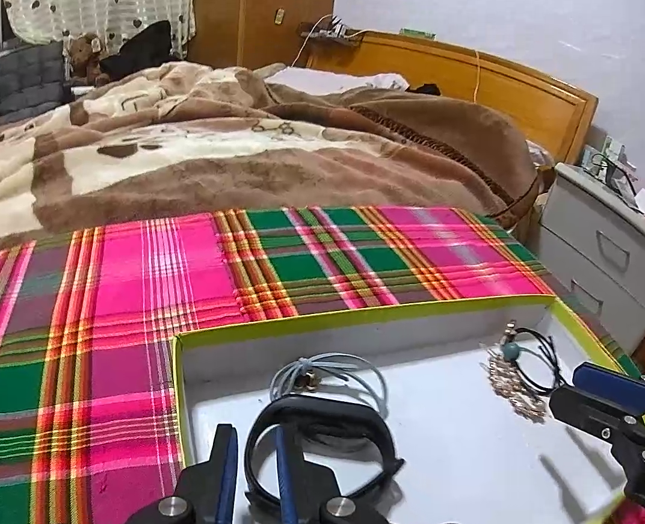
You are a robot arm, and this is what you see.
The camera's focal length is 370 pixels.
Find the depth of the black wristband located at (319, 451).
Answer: Looking through the camera, the black wristband located at (319, 451) is about 150 millimetres away.
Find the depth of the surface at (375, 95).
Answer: Looking through the camera, the surface at (375, 95) is about 1014 millimetres away.
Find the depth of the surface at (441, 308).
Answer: Looking through the camera, the surface at (441, 308) is about 213 millimetres away.
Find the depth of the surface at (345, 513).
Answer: Looking through the camera, the surface at (345, 513) is about 68 millimetres away.
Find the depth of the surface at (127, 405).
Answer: Looking through the camera, the surface at (127, 405) is about 150 millimetres away.
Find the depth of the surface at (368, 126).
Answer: Looking through the camera, the surface at (368, 126) is about 934 millimetres away.
